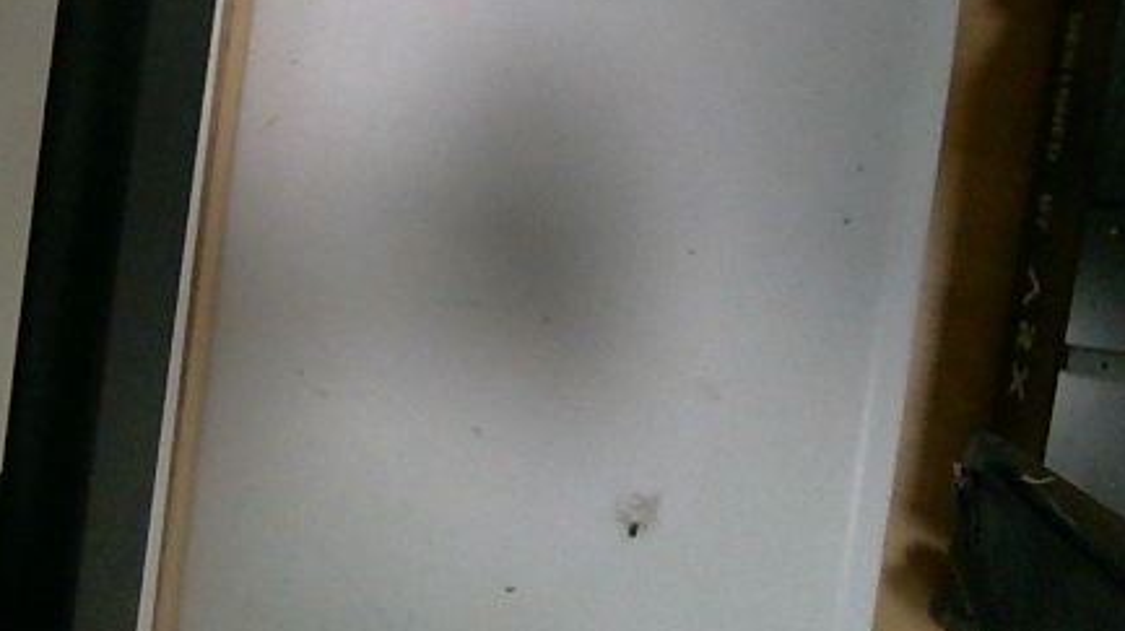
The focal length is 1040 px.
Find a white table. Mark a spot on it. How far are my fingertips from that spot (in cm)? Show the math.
Where the fingertips would meet: pixel (519, 425), depth: about 10.2 cm
White table: pixel (559, 222), depth: about 23.2 cm
Forward = object depth - fingertip depth = 23.2 - 10.2 = 13.0 cm
Right of the fingertips: about 2.0 cm
Down from the fingertips: about -1.8 cm
Straight-line distance = sqrt(forward^2 + right^2 + down^2) = sqrt(13.0^2 + 2.0^2 + (-1.8)^2) = 13.3 cm
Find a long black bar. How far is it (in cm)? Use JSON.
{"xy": [149, 89], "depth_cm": 7.4}
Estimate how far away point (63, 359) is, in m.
0.074
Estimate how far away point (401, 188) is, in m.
0.239
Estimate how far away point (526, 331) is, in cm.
23.4
